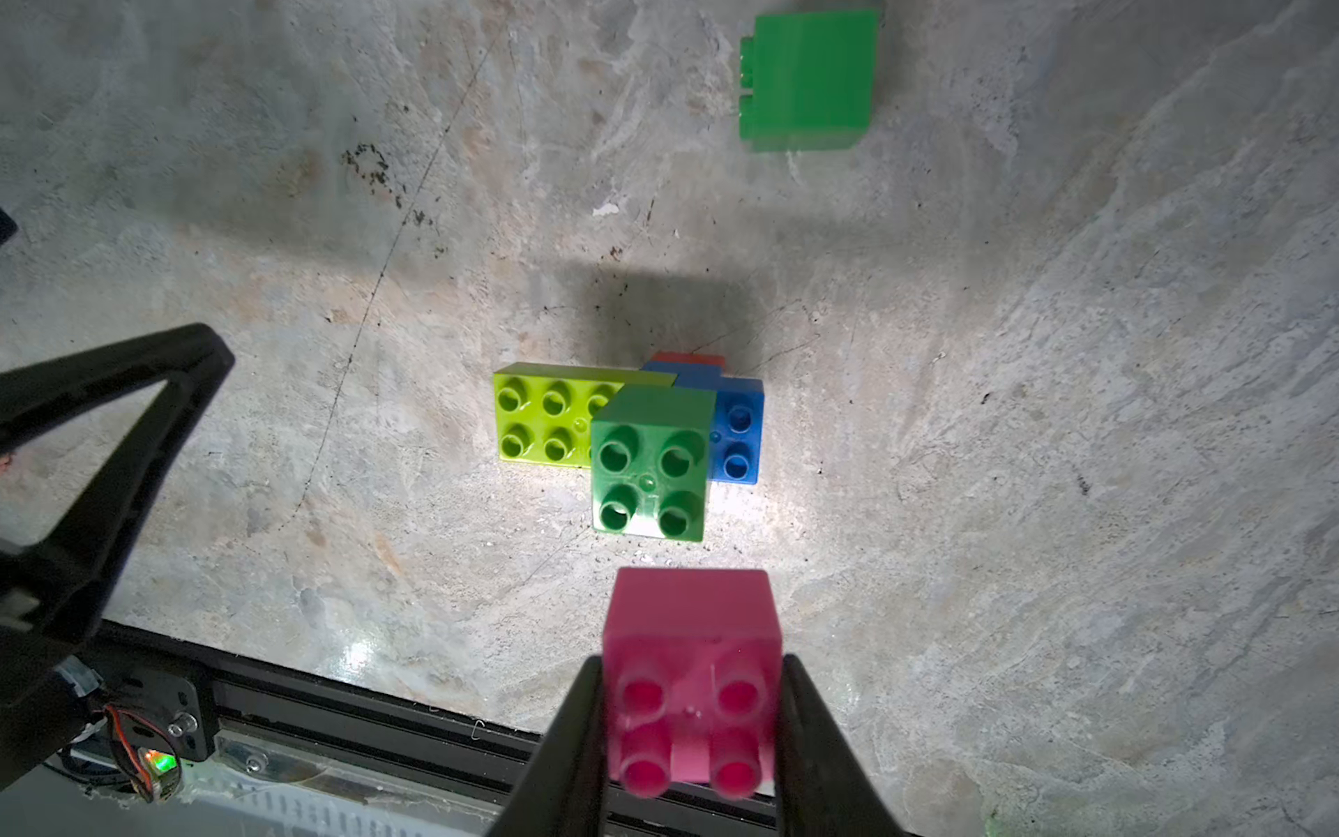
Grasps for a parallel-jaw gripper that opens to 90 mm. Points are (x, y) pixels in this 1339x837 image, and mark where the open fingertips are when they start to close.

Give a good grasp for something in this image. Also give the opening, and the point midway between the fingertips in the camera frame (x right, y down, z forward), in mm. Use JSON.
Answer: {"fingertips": [[616, 320], [638, 552]], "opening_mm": 77, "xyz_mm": [-18, 9, 159]}

